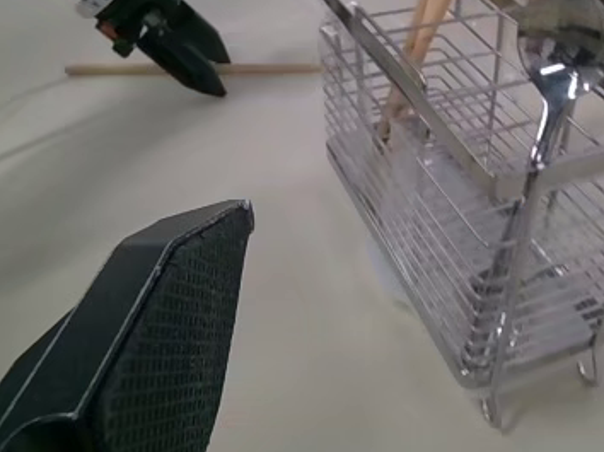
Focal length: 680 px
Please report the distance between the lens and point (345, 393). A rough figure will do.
13 inches
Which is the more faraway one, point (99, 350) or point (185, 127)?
Point (185, 127)
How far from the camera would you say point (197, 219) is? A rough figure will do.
3 inches
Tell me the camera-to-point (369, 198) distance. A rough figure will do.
15 inches
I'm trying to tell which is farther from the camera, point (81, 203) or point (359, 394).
Point (81, 203)
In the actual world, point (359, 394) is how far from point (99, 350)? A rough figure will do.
10 inches
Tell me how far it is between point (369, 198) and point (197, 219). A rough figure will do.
12 inches
